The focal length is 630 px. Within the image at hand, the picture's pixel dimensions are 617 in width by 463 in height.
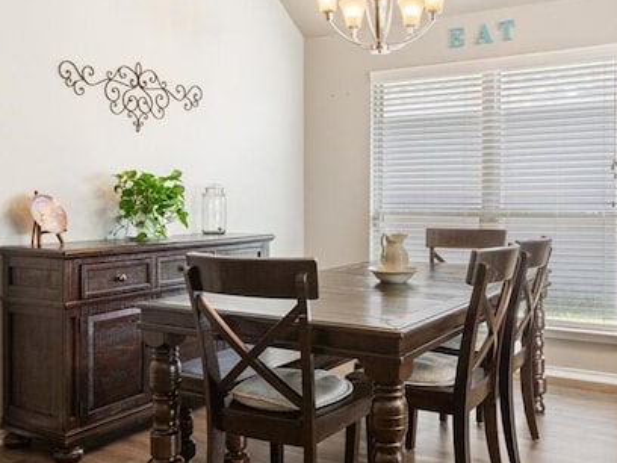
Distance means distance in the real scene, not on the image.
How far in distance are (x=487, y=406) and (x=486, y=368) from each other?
0.16 m

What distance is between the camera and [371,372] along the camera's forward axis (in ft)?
6.16

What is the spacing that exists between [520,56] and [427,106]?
2.49 feet

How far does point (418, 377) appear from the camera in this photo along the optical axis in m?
2.36

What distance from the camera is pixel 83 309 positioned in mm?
2895

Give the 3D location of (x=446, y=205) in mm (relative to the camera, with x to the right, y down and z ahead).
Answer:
(1005, -193, 4527)

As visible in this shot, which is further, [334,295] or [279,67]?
[279,67]

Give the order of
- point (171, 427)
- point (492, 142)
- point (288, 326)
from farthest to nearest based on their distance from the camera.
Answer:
1. point (492, 142)
2. point (171, 427)
3. point (288, 326)

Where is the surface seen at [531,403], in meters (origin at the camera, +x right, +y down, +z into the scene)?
(1.06, 0.81, 2.99)

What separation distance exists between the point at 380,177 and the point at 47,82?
251 cm

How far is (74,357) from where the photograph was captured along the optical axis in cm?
289

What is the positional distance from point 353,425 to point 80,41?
2406 millimetres

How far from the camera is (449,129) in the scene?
4483 mm

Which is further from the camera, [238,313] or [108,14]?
[108,14]

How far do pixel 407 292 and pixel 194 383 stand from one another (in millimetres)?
885

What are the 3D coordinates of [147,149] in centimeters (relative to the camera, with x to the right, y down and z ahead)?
(-95, -49, 377)

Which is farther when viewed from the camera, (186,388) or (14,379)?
(14,379)

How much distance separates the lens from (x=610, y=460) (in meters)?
2.80

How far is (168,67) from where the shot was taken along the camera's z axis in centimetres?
388

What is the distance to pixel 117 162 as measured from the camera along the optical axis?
3593 millimetres

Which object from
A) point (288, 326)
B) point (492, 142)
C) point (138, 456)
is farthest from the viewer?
point (492, 142)

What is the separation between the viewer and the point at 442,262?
374 cm

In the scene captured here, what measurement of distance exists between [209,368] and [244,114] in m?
2.72
